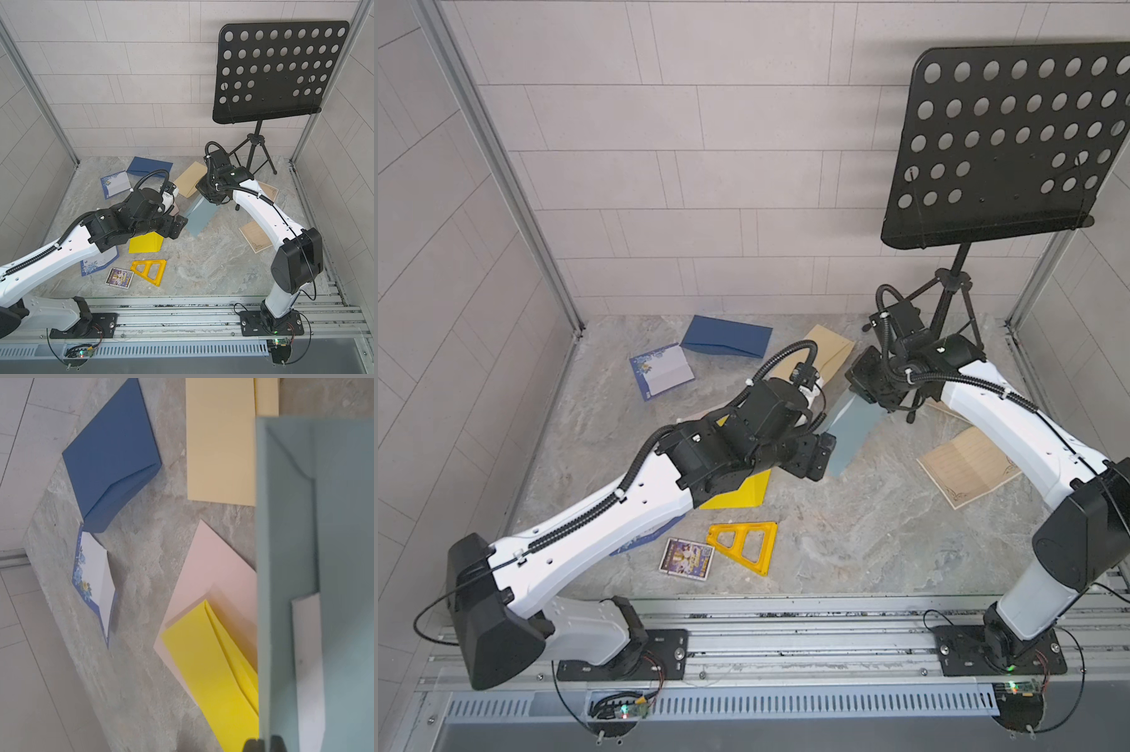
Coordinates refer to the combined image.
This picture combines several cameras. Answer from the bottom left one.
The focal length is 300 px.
Prompt: Need to know the nearer one: pixel x=226, y=702 or pixel x=88, y=556. Answer in JSON.
Response: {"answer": "pixel x=226, y=702"}

Prompt: Need depth of pixel x=149, y=606 from the camera. (Unit: centimetres) Answer in JSON.
Response: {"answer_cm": 49.0}

Prompt: How far into the scene is pixel x=158, y=640, counting from the camera (centimetres)? Answer in JSON.
Response: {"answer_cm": 48.7}

Prompt: For pixel x=56, y=733 and pixel x=161, y=504, which is farther from the camera? Answer in JSON.
Response: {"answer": "pixel x=56, y=733"}

Prompt: how far apart pixel x=149, y=606 and pixel x=88, y=556
(Unit: centimetres) Answer in JSON.
Response: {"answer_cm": 16.5}

Prompt: Q: distance between pixel x=158, y=640 and pixel x=201, y=507 (centimetres)? Answer in JSON.
Response: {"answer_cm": 21.5}

